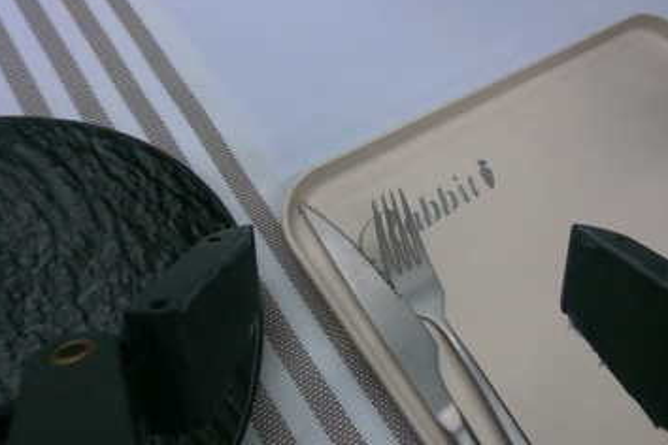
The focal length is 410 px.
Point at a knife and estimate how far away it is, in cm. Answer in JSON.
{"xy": [404, 336], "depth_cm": 19.1}
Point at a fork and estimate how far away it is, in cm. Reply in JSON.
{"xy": [414, 278], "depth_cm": 20.8}
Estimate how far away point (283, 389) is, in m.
0.176
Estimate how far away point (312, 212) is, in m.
0.211
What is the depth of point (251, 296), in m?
0.087
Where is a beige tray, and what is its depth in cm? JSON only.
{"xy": [621, 136], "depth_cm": 28.7}
